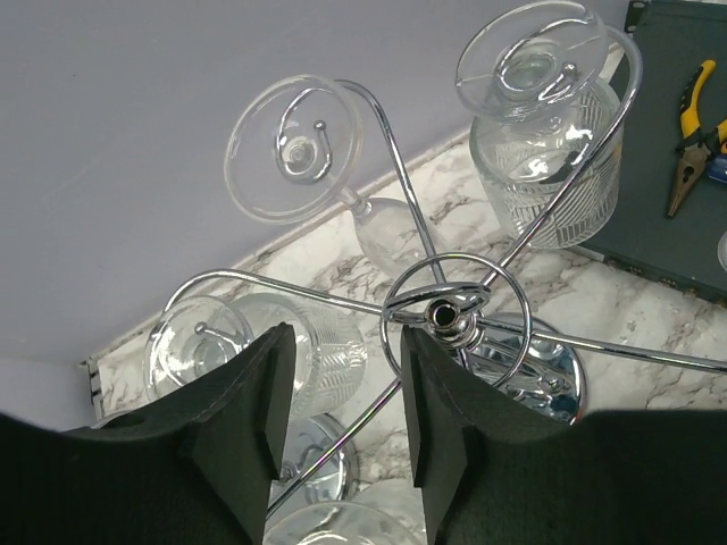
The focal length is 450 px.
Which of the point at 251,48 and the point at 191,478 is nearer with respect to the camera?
the point at 191,478

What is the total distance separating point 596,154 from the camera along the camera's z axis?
16.6cm

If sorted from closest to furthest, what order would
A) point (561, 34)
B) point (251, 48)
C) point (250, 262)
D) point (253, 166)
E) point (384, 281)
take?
1. point (561, 34)
2. point (253, 166)
3. point (251, 48)
4. point (384, 281)
5. point (250, 262)

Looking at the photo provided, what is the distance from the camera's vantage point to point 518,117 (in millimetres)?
173

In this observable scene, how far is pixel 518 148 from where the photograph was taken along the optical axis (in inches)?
7.24

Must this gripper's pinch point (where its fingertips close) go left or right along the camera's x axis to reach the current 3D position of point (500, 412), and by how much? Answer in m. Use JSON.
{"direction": "right", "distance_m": 0.030}

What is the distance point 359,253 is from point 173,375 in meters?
0.39

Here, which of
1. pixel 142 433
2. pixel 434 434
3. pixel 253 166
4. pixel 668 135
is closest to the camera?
pixel 142 433

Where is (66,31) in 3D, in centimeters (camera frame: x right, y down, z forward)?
(-21.4, -17.6, 31.4)

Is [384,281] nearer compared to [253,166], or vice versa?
[253,166]

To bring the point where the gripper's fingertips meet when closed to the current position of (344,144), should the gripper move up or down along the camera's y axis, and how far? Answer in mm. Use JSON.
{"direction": "up", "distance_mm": 79}

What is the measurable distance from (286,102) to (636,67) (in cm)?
14.3

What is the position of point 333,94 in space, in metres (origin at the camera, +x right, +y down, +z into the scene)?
(-0.015, -0.083, 0.202)

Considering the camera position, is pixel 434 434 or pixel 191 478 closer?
pixel 191 478

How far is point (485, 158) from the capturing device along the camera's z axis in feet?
0.66

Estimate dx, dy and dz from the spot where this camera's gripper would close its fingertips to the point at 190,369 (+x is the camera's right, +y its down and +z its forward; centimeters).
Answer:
(-6.5, 1.8, 3.1)

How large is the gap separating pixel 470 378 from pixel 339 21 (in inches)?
15.12

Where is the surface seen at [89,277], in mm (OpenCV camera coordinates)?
(-341, -1, 541)

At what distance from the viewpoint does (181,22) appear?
1.110 feet

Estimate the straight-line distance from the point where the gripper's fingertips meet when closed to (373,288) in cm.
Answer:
39.1

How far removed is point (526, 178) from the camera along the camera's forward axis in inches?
7.46

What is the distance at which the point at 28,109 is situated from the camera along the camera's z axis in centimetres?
34.9

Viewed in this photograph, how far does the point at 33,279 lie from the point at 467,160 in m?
0.53

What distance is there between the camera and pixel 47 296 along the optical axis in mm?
539

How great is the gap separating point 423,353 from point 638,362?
395 millimetres

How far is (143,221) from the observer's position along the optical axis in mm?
500

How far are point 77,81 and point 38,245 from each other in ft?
0.69
